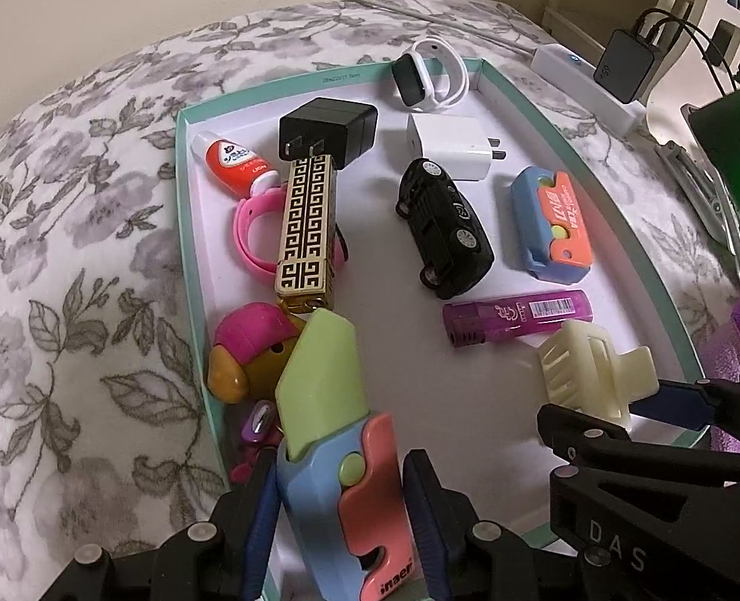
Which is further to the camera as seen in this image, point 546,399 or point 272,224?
point 272,224

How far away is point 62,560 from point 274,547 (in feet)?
0.41

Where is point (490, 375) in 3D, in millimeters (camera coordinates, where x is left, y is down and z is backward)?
(-55, 33, -167)

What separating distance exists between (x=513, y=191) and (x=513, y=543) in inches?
7.34

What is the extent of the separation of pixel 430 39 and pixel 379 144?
93 millimetres

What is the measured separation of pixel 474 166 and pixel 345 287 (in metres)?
0.10

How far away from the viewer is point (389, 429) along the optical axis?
0.11 meters

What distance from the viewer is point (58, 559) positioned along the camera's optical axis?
11.4 cm

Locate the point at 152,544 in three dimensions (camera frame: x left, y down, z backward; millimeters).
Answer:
(99, 108, -127)

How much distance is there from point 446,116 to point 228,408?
19.7cm

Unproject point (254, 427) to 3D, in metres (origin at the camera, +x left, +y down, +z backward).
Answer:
(0.039, 0.043, -0.121)

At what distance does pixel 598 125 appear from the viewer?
274 mm

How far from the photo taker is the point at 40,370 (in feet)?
0.53

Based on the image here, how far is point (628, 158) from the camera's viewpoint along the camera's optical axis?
0.26 metres

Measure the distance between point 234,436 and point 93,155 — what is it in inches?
10.73

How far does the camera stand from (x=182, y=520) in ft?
0.44

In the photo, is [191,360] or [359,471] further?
[191,360]

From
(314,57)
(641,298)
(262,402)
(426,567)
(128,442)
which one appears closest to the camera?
(426,567)

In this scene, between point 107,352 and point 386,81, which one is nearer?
point 107,352

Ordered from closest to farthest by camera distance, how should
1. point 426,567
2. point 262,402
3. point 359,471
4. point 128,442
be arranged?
point 426,567 < point 359,471 < point 262,402 < point 128,442

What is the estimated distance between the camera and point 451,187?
0.585 ft

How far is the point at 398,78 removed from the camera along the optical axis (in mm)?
237

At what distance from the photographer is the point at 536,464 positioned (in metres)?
0.15
